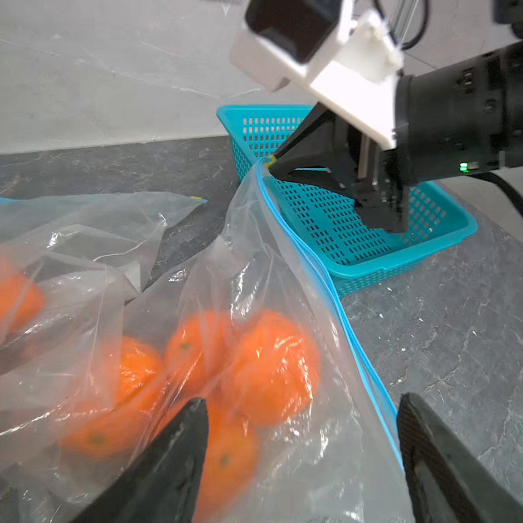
Measured against the claw, the teal basket at <366, 247> lies right.
Counting only the direction the gripper points, the teal basket at <366, 247> is ahead of the jaw tips by 14 in.
